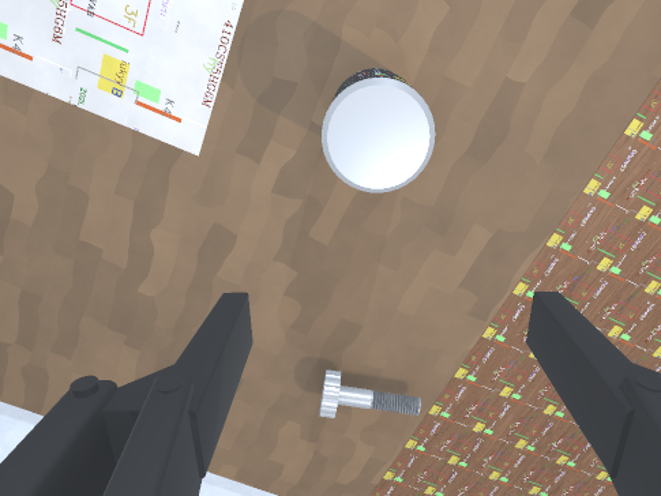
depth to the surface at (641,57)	38.2 cm
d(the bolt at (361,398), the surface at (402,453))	114.3 cm
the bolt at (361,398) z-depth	49.4 cm
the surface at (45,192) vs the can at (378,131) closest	The can at (378,131)
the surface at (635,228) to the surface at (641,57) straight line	94.4 cm
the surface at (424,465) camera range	152.0 cm
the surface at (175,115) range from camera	42.3 cm
